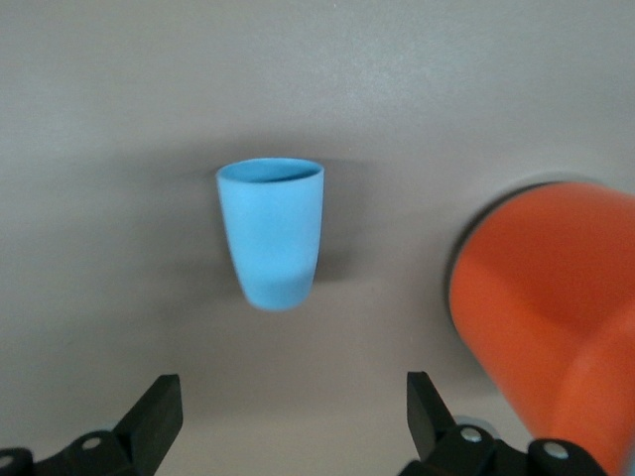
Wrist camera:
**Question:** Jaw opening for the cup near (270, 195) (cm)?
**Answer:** 7.0 centimetres

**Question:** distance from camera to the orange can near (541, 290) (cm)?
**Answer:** 22.4 centimetres

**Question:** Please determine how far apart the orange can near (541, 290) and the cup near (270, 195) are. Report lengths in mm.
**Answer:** 177 millimetres

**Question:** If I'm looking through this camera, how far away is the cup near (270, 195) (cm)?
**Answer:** 25.9 centimetres

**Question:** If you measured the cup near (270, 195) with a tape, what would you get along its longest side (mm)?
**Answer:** 122 millimetres

